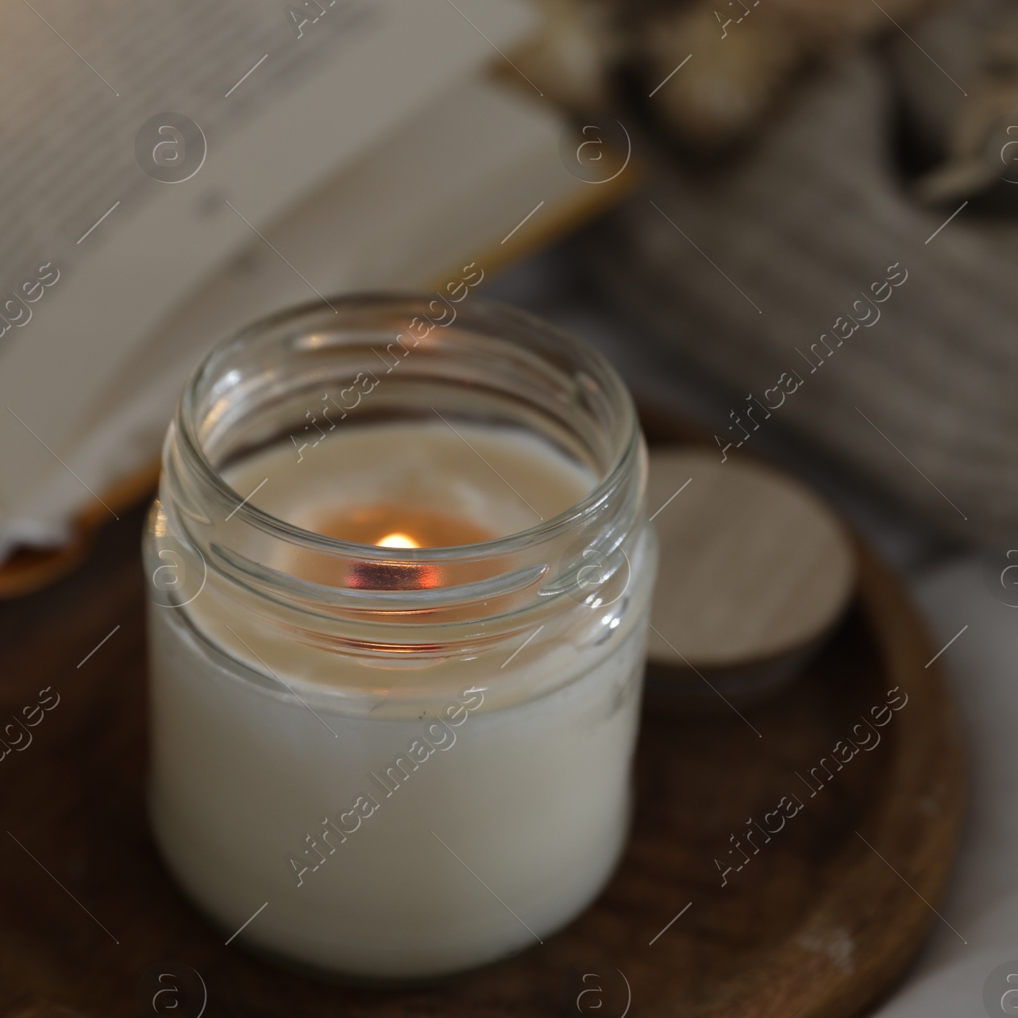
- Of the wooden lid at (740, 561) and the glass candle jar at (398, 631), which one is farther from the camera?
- The wooden lid.
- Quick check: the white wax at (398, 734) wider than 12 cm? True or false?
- False.
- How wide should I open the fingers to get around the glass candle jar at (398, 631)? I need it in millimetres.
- 69 mm.
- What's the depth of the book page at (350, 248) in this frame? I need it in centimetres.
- 44.8 cm.
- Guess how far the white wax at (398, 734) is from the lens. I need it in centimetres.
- 33.5 cm.
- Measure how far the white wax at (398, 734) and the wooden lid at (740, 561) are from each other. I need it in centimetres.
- 10.5 cm.
